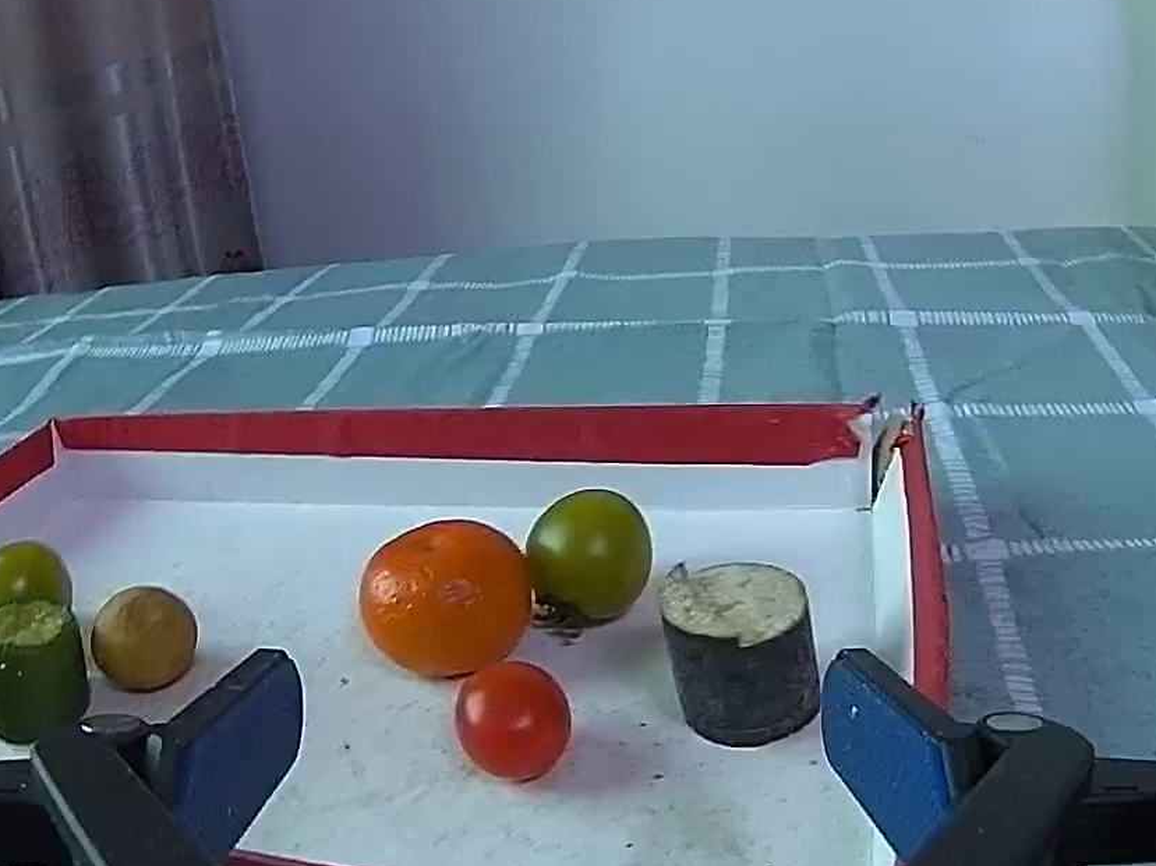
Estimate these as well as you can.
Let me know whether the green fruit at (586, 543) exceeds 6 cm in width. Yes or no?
No.
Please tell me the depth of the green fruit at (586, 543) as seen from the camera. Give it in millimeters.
About 275 mm.
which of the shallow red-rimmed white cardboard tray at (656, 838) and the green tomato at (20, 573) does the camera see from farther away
The green tomato.
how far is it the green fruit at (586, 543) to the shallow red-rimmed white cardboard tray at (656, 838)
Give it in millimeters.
About 87 mm.
